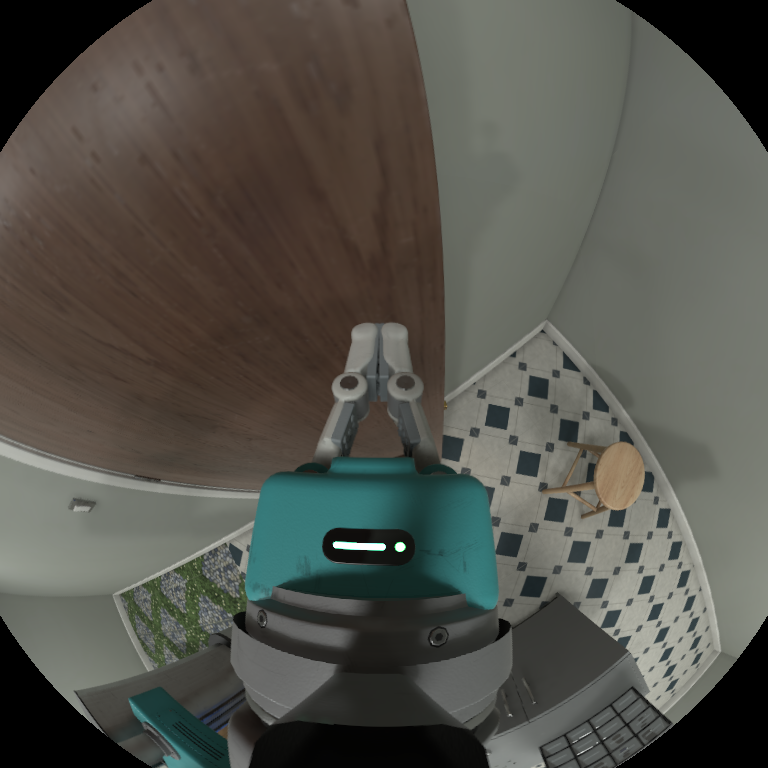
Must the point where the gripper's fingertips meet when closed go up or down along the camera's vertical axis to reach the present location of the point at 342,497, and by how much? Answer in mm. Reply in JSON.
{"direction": "down", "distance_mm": 40}

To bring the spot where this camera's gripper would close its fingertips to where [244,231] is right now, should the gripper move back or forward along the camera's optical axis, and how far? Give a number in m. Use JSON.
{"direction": "back", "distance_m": 0.022}

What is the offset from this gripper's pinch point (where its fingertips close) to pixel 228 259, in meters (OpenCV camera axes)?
(-0.074, -0.046, -0.012)

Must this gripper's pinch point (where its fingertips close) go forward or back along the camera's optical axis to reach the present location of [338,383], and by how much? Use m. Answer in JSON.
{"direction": "back", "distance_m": 0.024}

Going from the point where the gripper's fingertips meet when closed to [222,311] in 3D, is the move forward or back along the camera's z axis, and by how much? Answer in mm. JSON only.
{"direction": "forward", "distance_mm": 18}

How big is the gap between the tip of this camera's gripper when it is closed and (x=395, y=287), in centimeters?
5.9

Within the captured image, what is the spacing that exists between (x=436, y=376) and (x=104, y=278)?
0.305 meters

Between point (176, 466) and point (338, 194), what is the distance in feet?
2.000

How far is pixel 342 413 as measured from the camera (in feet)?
0.288

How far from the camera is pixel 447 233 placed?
19.10 inches

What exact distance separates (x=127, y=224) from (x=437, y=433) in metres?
0.621

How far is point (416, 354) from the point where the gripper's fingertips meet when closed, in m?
0.127

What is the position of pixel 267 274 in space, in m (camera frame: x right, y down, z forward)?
(-0.061, -0.057, 0.124)

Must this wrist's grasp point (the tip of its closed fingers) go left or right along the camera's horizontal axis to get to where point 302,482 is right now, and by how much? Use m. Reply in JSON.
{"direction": "left", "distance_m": 0.017}

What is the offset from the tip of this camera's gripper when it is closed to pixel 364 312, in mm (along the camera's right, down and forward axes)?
(-11, -32, 54)

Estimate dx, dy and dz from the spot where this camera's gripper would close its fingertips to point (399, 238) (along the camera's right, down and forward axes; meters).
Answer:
(0.010, -0.059, 0.004)

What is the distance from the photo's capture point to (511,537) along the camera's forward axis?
115.4cm

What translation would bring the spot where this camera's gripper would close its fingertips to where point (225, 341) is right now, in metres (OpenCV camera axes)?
(-0.107, -0.014, 0.042)

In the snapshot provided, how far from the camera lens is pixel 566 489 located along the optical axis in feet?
3.288

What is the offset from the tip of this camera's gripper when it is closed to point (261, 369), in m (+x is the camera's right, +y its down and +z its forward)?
(-0.098, 0.003, 0.086)
